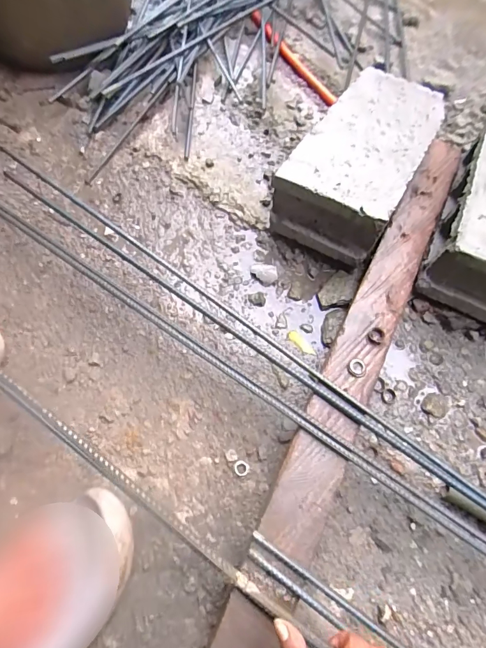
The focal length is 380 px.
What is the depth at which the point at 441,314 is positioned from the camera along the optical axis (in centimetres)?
64.7

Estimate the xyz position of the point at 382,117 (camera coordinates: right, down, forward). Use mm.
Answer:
(252, -373, 686)

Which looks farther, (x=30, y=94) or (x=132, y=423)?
(x=30, y=94)

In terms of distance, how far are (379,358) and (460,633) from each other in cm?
35.2

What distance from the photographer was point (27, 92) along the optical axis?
2.875ft

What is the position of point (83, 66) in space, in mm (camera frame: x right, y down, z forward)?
(-379, -611, 902)

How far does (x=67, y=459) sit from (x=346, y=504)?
0.399 metres

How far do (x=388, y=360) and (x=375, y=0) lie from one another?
1117 millimetres

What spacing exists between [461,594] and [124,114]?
107.8 centimetres

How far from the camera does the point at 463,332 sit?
0.643 m

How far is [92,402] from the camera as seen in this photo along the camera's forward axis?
0.584 meters

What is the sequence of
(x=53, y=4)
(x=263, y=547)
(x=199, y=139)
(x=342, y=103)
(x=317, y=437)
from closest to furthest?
1. (x=263, y=547)
2. (x=317, y=437)
3. (x=342, y=103)
4. (x=199, y=139)
5. (x=53, y=4)

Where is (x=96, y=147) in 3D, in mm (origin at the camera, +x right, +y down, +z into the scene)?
(-319, -385, 830)

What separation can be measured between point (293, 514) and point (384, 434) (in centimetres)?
15.9

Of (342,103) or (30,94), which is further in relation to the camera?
(30,94)

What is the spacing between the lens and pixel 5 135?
83.0 centimetres

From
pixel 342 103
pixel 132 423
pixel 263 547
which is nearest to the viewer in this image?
pixel 263 547

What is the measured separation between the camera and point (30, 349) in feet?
2.028

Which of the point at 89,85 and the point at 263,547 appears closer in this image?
the point at 263,547

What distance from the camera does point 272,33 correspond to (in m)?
0.957

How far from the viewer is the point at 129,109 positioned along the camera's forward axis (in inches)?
34.78

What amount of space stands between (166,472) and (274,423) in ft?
0.574

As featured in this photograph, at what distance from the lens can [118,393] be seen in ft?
1.960
